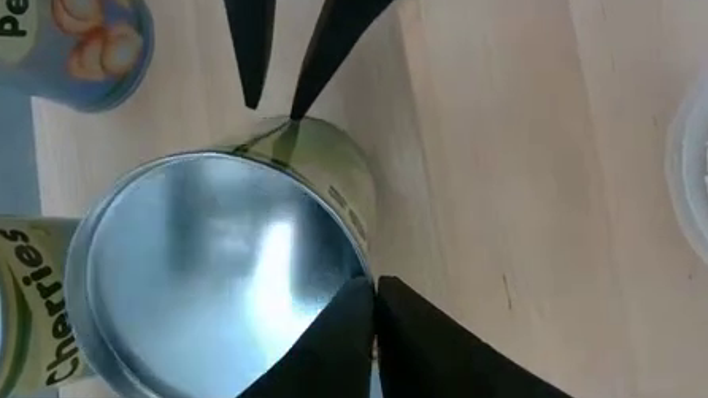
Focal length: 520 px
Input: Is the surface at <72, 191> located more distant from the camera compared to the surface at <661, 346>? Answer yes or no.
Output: no
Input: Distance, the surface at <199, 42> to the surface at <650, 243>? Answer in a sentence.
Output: I get 278 millimeters.
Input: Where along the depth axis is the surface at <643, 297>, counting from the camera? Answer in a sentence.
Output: It's about 311 millimeters away.
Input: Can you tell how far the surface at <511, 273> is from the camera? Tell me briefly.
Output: Maybe 331 millimeters.
